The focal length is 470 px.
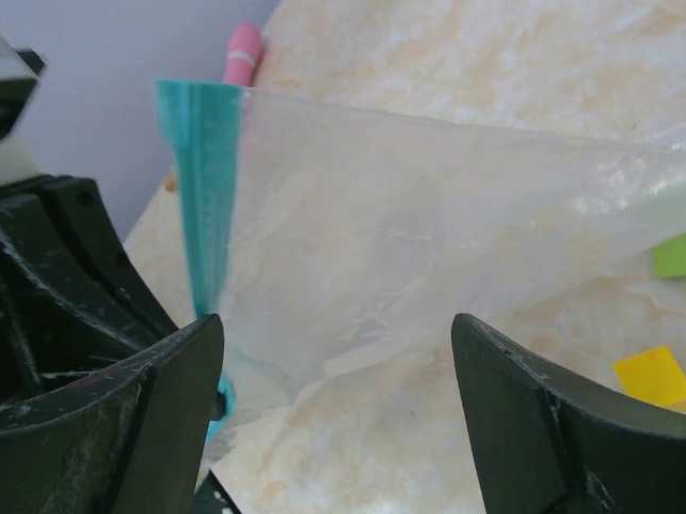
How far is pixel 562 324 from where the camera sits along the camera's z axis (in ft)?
0.864

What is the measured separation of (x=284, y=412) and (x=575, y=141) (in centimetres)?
28.6

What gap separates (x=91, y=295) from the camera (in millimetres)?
194

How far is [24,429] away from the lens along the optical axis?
6.1 cm

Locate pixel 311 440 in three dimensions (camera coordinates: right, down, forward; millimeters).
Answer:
(-23, 132, 332)

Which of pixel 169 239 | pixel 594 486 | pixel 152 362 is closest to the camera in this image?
pixel 594 486

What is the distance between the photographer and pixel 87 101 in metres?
0.641

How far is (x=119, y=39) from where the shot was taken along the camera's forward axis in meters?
0.643

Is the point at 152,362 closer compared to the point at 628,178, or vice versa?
the point at 152,362

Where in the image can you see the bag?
(409, 236)

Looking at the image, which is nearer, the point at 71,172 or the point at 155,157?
the point at 71,172

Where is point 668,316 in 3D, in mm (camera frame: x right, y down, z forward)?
(168, 31, 234)

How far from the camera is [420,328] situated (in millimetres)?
315

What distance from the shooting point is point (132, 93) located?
0.673 metres

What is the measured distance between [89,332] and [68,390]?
12.7 centimetres

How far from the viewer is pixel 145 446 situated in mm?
90

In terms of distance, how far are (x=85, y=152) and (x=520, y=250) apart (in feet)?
2.025

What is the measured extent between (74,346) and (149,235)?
457 millimetres
